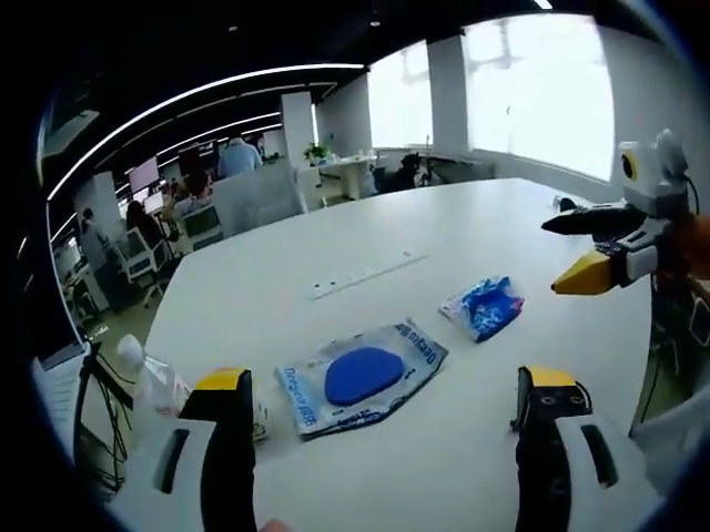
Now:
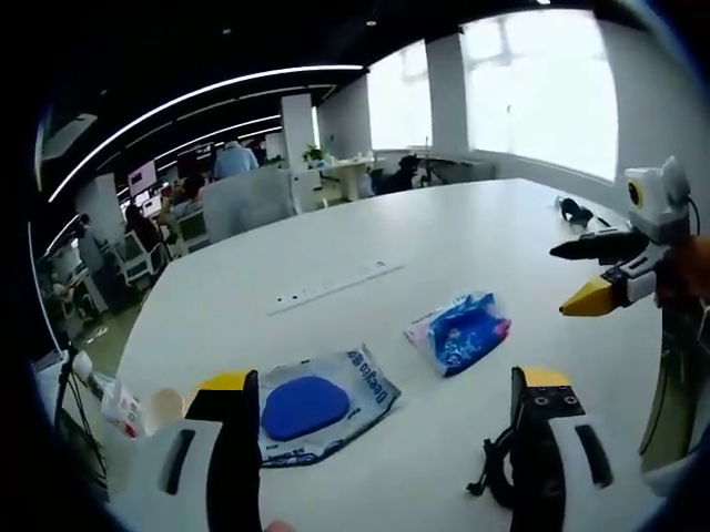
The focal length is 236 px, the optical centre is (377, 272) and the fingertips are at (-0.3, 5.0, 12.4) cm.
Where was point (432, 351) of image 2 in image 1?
[467, 320]
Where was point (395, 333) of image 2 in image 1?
[431, 309]
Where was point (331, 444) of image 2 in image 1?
[394, 401]
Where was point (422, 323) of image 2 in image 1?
[455, 299]
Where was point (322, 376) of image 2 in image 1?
[376, 346]
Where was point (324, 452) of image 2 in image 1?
[389, 409]
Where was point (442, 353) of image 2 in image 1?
[473, 322]
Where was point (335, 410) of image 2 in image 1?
[393, 373]
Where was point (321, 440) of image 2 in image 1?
[383, 400]
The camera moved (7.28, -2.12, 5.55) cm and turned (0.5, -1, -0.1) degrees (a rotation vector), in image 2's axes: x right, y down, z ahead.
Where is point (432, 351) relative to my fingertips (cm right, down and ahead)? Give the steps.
In image 1: (467, 320)
Lens distortion: too large to triangulate
Depth ≈ 28.6 cm
Right of the camera ≈ 7.1 cm
Down from the camera ≈ 10.2 cm
Offset = (right, down, depth) - fingertips = (7.1, 10.2, 28.6) - (-0.3, 5.0, 12.4) = (7.4, 5.2, 16.2) cm
Between the fingers? no
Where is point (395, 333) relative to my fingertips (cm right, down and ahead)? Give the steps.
In image 1: (431, 309)
Lens distortion: small
Without the rotation = (431, 309) rotated by (-0.5, 1, 0.1) degrees = (435, 311)
Disparity in x = 435 - 395 = 40 px
Pixels from centre = 435 - 377 = 58 px
Depth = (focal length · move right - pixels from centre · move ahead) / disparity = (236 · 7.28 - 58 · 5.55) / 40 = (1718.08 - 321.9) / 40 = 1396.18 / 40 = 34.9 cm
Right of the camera ≈ 2.7 cm
Down from the camera ≈ 9.2 cm
Offset = (right, down, depth) - fingertips = (2.7, 9.2, 34.9) - (-0.3, 5.0, 12.4) = (3.0, 4.2, 22.5) cm
Between the fingers? no
